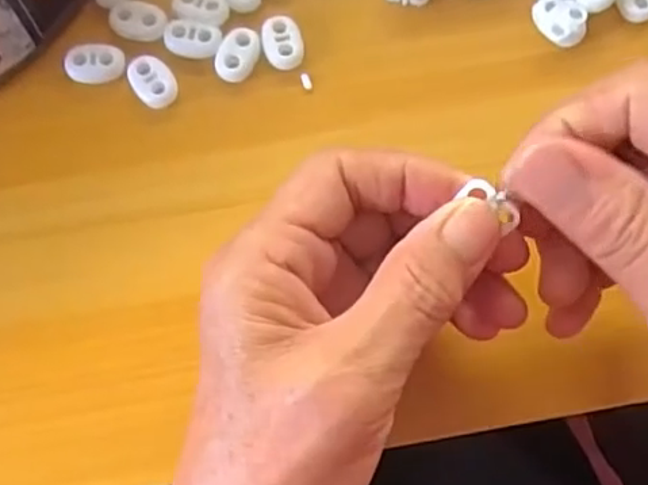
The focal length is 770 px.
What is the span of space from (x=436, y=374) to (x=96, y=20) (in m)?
0.189

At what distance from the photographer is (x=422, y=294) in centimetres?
19.8

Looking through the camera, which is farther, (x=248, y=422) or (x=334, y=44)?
(x=334, y=44)

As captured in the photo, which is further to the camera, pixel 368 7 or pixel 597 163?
pixel 368 7

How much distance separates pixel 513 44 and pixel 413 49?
0.128 feet

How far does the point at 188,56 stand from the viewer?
11.70 inches

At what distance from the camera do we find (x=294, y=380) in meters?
0.192

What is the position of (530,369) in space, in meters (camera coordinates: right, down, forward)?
(0.070, 0.043, 0.262)

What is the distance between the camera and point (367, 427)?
0.619 feet

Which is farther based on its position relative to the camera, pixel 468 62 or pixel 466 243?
pixel 468 62

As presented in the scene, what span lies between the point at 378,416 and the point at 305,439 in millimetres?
19

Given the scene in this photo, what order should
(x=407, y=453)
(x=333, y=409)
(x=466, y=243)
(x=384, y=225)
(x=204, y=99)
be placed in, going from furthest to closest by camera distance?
(x=407, y=453)
(x=204, y=99)
(x=384, y=225)
(x=466, y=243)
(x=333, y=409)

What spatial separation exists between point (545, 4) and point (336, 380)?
18.8cm

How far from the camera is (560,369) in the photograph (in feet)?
0.855

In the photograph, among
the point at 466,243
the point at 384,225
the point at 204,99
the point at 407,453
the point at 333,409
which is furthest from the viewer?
the point at 407,453

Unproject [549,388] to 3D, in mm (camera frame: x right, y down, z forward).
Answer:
(77, 50, 263)

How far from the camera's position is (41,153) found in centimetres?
29.4

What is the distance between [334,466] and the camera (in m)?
0.189

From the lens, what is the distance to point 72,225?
0.286 meters

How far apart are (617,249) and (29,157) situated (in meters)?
0.215

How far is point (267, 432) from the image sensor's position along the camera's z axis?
7.52 inches

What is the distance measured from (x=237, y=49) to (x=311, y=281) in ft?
0.394

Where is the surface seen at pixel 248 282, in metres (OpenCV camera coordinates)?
(-0.020, 0.011, 0.204)
